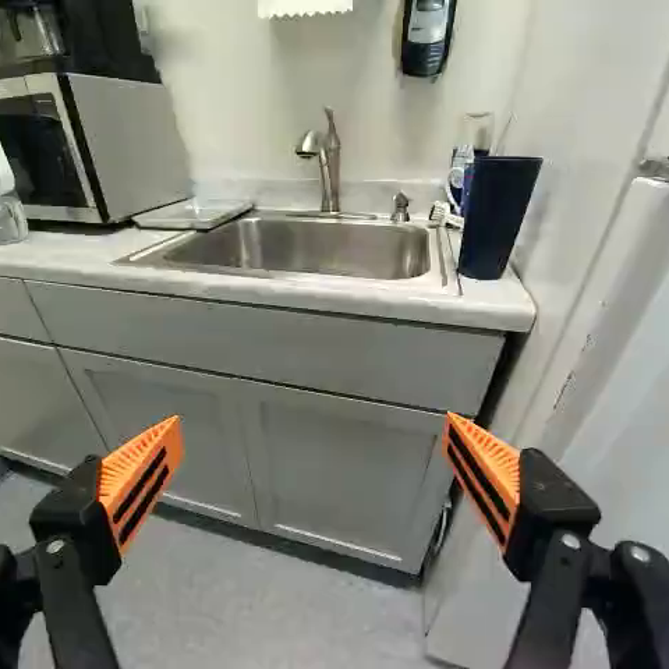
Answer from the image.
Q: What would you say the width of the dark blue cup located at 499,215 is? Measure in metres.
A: roughly 0.077 metres
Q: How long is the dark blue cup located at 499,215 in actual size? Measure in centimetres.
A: roughly 17.1 centimetres
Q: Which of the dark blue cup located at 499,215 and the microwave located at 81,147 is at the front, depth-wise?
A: the dark blue cup
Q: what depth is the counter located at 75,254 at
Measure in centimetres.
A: roughly 69.6 centimetres
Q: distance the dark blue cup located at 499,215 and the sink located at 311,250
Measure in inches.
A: roughly 21.4 inches
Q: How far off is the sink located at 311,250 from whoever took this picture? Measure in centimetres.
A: roughly 93.5 centimetres
